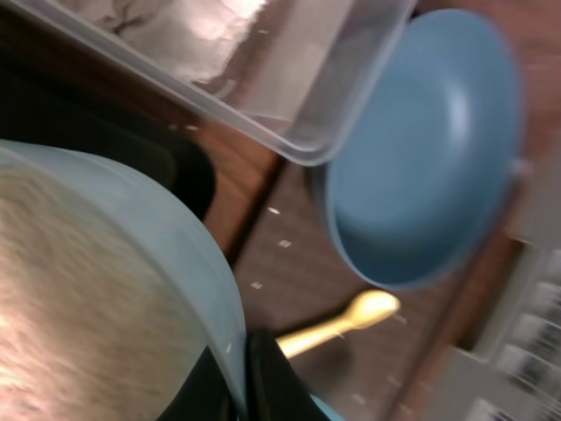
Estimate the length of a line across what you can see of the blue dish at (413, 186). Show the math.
True size ≈ 20.0 cm
Opposite edges: (359, 272), (503, 40)
Size in pixels = sqrt((503 - 359)^2 + (272 - 40)^2) = 273 px
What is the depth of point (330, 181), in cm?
23.8
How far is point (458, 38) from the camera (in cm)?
27.3
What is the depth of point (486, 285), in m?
0.46
